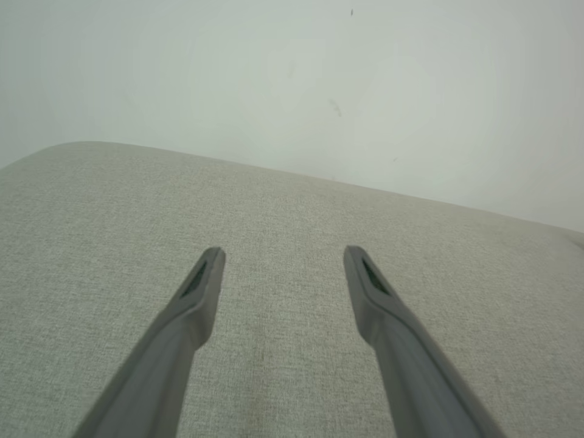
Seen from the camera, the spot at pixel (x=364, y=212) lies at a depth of 37.1 cm.
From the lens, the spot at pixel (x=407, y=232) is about 35.0 cm away.
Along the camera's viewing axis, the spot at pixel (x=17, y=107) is 57.8 cm out.
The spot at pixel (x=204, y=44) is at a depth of 53.0 cm.
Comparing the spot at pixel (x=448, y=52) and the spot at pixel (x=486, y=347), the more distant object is the spot at pixel (x=448, y=52).
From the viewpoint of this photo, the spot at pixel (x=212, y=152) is 64.3 cm away.
